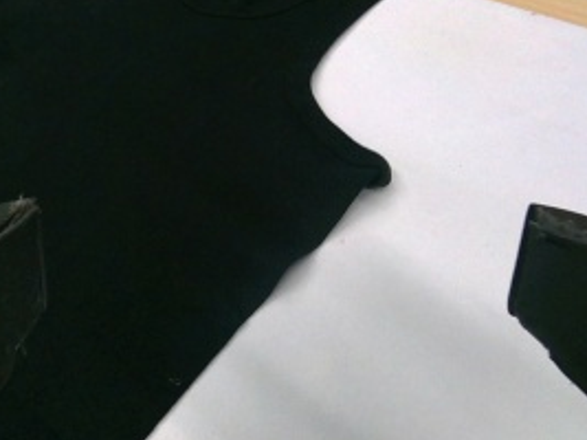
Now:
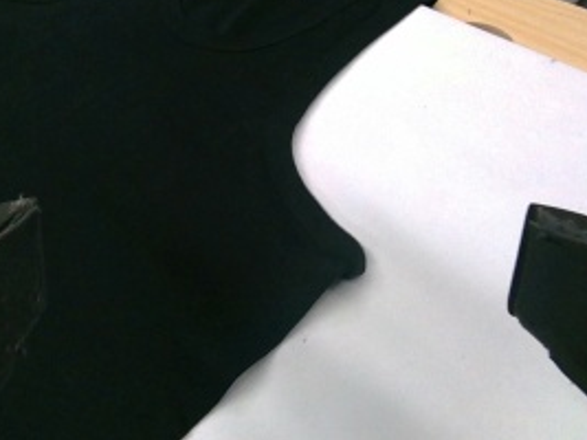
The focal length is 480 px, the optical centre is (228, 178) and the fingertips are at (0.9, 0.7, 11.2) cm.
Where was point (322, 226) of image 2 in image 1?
[347, 147]
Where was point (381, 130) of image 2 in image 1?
[390, 73]
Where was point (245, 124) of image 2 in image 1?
[265, 73]
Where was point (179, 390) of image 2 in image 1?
[232, 286]
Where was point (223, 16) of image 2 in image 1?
out of view
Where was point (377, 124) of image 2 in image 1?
[385, 68]
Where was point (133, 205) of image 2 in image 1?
[168, 142]
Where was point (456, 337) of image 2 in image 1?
[478, 229]
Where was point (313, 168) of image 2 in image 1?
[333, 104]
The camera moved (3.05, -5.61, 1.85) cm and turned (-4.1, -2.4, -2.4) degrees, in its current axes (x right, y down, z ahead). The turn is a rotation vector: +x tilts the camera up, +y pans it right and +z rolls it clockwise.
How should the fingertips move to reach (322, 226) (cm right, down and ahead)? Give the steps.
In image 1: (347, 147)
Lens distortion: small
With the camera's turn undone = (347, 147) rotated by (4.1, 2.4, 2.4) degrees = (371, 117)
Parallax in y = 117 - 226 = -109 px
Pixels from centre = 117 - 178 = -61 px
Depth = (focal length × move down - pixels from centre × move ahead) / parallax = (480 × (-5.61) - (-61) × 1.85) / (-109) = (-2692.8 - (-112.85)) / (-109) = -2579.95 / (-109) = 23.7 cm
Right of the camera = (x - centre x) × depth / focal length = (322 - 228) × 23.7 / 480 = 4.6 cm
Down from the camera = (y - centre y) × depth / focal length = (226 - 178) × 23.7 / 480 = 2.4 cm
From the fingertips = (right, down, depth) - fingertips = (4.6, 2.4, 23.7) - (0.9, 0.7, 11.2) = (3.7, 1.7, 12.5) cm
Between the fingers? no
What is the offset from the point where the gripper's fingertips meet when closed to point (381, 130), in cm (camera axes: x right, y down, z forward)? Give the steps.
In image 1: (390, 73)
Lens distortion: small
With the camera's turn undone = (390, 73) rotated by (4.1, 2.4, 2.4) degrees = (421, 42)
Parallax in y = 42 - 130 = -88 px
Pixels from centre = 42 - 178 = -136 px
Depth = (focal length × move down - pixels from centre × move ahead) / parallax = (480 × (-5.61) - (-136) × 1.85) / (-88) = (-2692.8 - (-251.6)) / (-88) = -2441.2 / (-88) = 27.7 cm
Right of the camera = (x - centre x) × depth / focal length = (381 - 228) × 27.7 / 480 = 8.8 cm
Down from the camera = (y - centre y) × depth / focal length = (130 - 178) × 27.7 / 480 = -2.8 cm
From the fingertips = (right, down, depth) - fingertips = (8.8, -2.8, 27.7) - (0.9, 0.7, 11.2) = (7.9, -3.5, 16.5) cm
Between the fingers? no
